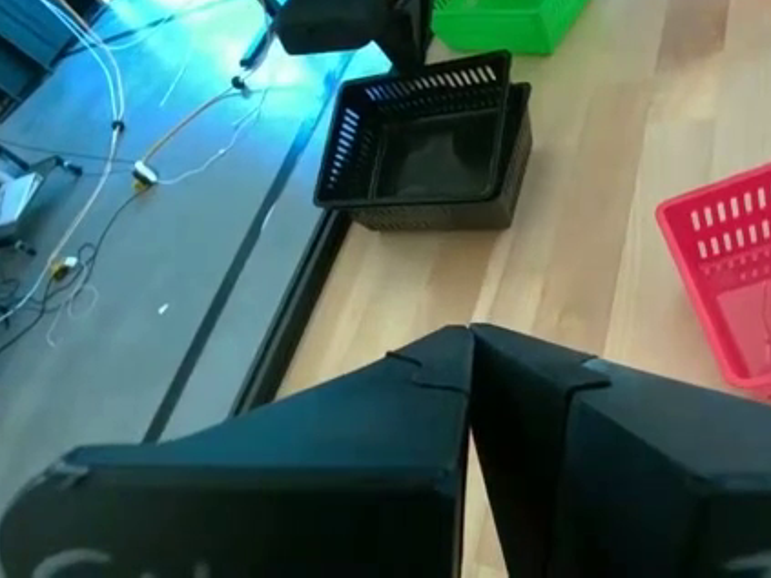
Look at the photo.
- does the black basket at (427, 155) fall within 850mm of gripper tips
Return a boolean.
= True
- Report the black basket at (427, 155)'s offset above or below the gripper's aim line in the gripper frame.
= 39mm down
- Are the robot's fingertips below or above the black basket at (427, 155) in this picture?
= Below
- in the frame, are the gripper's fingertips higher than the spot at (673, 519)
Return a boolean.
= True
